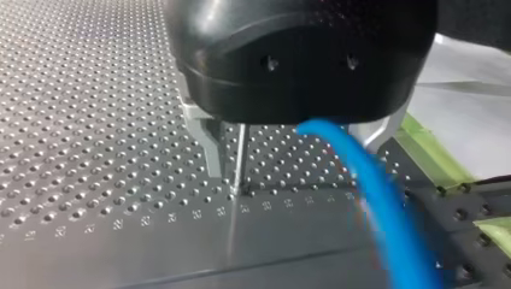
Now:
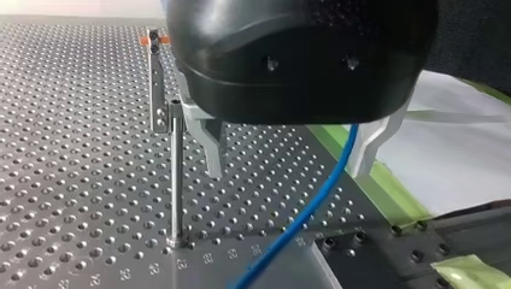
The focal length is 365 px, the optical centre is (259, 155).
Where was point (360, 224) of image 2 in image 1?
[407, 184]
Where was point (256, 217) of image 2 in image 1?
[307, 173]
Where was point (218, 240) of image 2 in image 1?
[275, 191]
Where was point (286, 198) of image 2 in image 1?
[335, 157]
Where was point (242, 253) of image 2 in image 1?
[297, 203]
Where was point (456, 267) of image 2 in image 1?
[497, 226]
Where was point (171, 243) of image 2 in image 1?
[234, 191]
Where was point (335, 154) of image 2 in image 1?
hidden
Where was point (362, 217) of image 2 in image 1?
[408, 178]
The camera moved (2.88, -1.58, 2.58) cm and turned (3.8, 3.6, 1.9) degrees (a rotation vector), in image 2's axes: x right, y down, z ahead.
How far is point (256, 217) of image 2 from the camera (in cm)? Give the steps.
In image 1: (307, 173)
Lens distortion: small
With the camera's turn undone = (307, 173) rotated by (-3.8, -3.6, -1.9) degrees = (285, 196)
Shift in x = 285 − 256 = 29 px
Pixels from centre = 285 − 259 = 26 px
Depth = (focal length × move right − pixels from centre × move ahead) / shift = (365 × 2.88 − 26 × 2.58) / 29 = (1051.2 − 67.08) / 29 = 984.12 / 29 = 33.9 cm
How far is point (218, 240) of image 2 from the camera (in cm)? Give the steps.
In image 1: (275, 191)
Lens distortion: small
With the camera's turn undone = (275, 191) rotated by (-3.8, -3.6, -1.9) degrees = (254, 215)
Shift in x = 254 − 218 = 36 px
Pixels from centre = 254 − 259 = -5 px
Depth = (focal length × move right − pixels from centre × move ahead) / shift = (365 × 2.88 − (-5) × 2.58) / 36 = (1051.2 − (-12.9)) / 36 = 1064.1 / 36 = 29.6 cm
